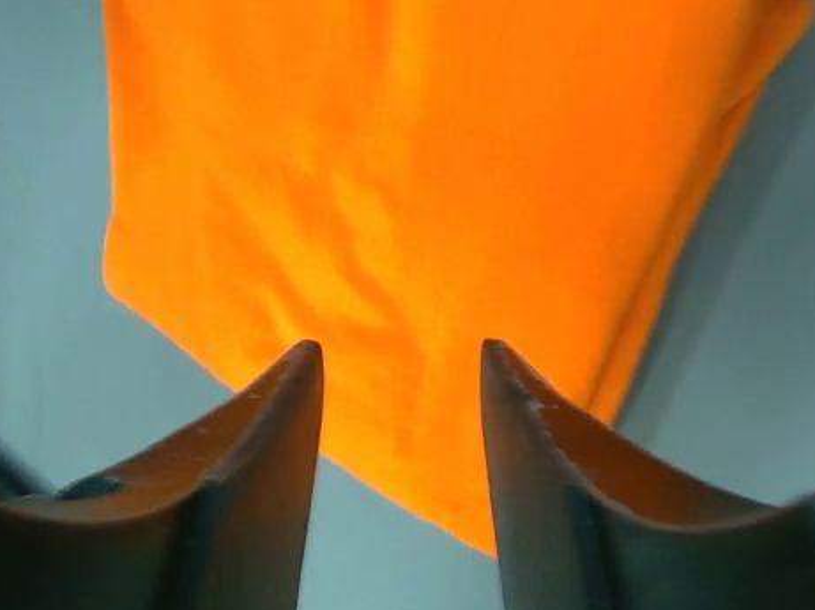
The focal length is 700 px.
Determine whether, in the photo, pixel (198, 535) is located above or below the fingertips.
Below.
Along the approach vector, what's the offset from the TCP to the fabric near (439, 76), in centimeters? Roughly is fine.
8cm.
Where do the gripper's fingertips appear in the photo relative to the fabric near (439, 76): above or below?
Below.
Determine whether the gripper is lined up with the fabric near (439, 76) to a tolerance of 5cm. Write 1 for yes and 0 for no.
1
